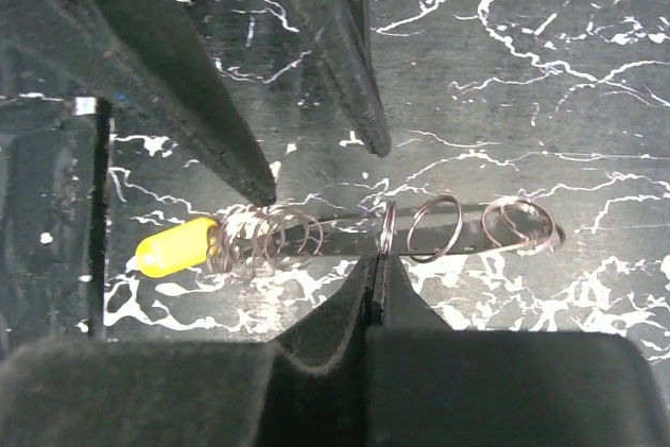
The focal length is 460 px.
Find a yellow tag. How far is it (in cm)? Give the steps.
Position in the image: (171, 250)
Opposite edges: (138, 263), (207, 237)
Apparent size = sqrt((207 - 138)^2 + (263 - 237)^2) = 74 px
Actual size: about 3.8 cm
Distance = focal length * actual size / apparent size = 460 * 3.8 / 74 = 23.6 cm
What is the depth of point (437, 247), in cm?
25.3
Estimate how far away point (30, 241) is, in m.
0.245
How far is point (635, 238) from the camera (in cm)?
26.1
